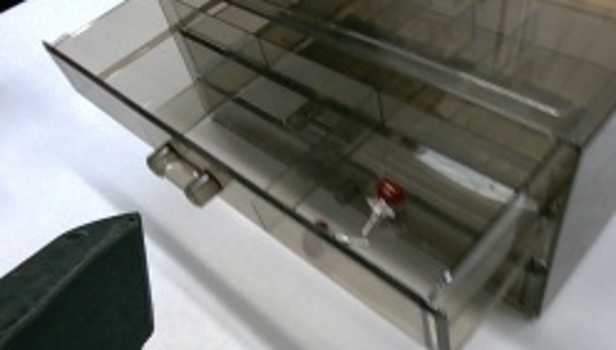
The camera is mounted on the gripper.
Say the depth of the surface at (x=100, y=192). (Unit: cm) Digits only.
33.6

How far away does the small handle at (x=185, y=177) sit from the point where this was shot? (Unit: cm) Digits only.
20.0

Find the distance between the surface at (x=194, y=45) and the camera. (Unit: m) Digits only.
0.307

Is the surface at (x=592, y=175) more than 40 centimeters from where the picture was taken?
no

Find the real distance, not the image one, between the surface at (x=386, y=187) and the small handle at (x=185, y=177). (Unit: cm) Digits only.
9.1

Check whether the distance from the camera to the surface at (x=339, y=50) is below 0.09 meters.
no

